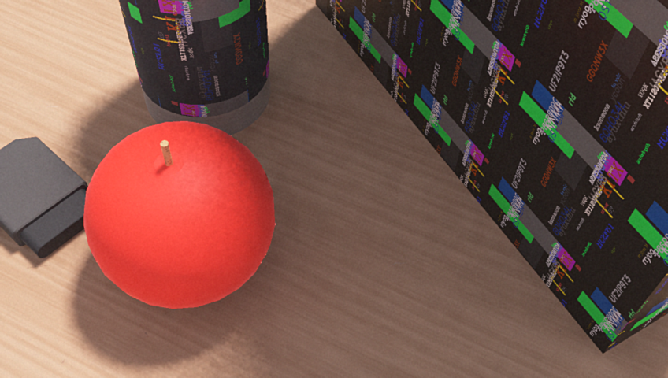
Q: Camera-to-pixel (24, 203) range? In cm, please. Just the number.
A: 29.4
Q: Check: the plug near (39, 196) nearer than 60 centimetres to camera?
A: Yep.
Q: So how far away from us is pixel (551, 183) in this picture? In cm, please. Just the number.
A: 26.1
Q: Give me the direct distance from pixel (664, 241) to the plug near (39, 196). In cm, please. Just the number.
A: 22.1
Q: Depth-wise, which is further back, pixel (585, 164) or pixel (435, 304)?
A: pixel (435, 304)
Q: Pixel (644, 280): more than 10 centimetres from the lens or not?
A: Yep.
